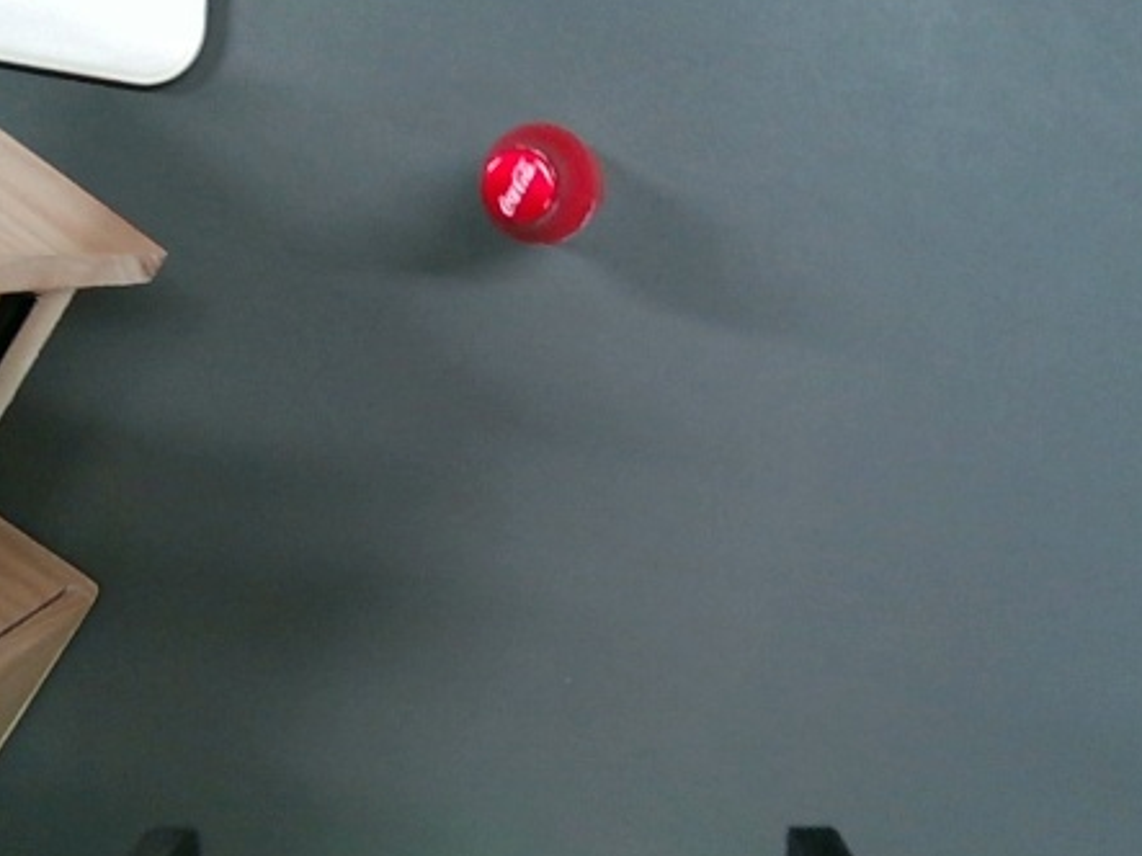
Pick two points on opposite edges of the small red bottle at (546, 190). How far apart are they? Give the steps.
True size: about 4.9 cm
Endpoints: (497, 141), (581, 225)
Size in the image = sqrt((581 - 497)^2 + (225 - 141)^2) = 119 px
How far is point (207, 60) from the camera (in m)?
0.525
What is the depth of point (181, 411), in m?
0.583
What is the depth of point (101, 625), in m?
0.625
